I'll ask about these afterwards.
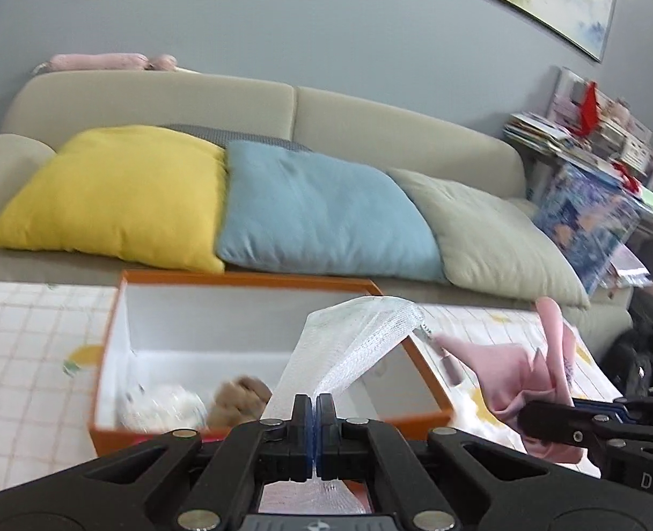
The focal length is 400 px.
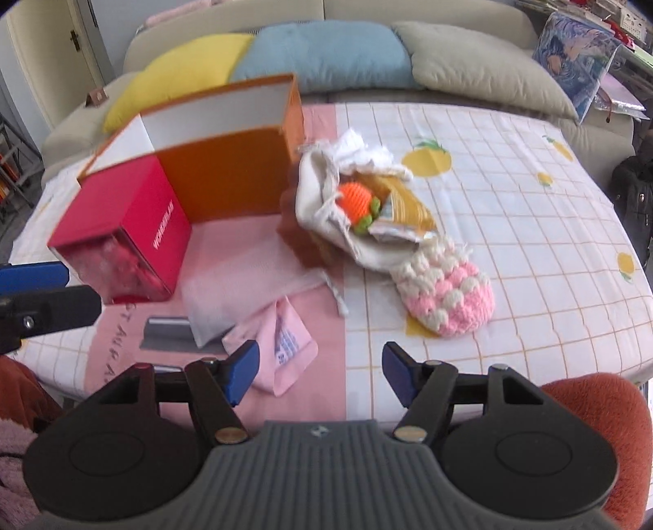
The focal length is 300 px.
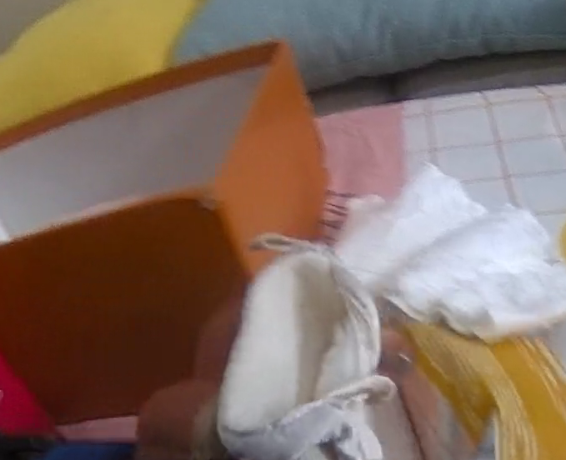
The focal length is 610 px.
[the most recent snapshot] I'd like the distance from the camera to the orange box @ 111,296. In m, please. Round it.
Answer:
0.27 metres
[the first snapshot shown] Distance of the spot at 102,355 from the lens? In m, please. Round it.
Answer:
0.28 metres
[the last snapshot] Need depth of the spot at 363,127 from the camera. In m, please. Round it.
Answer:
0.52 metres
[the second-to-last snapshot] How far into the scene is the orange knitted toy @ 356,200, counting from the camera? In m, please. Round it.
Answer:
0.28 metres
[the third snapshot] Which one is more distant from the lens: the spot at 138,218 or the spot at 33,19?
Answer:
The spot at 33,19
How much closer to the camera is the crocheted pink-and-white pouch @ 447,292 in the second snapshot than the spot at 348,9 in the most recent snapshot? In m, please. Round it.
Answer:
0.33 metres
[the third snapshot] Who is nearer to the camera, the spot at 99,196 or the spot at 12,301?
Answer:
The spot at 12,301
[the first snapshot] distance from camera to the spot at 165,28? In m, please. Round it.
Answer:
1.13 metres
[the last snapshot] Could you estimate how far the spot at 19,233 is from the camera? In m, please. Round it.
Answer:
0.52 metres
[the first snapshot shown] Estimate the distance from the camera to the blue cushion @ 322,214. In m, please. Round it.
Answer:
0.69 metres
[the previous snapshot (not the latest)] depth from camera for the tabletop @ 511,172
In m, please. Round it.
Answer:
0.39 metres
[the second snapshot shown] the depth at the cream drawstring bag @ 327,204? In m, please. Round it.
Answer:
0.25 metres
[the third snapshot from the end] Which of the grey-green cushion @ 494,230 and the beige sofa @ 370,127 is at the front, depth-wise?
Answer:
The grey-green cushion
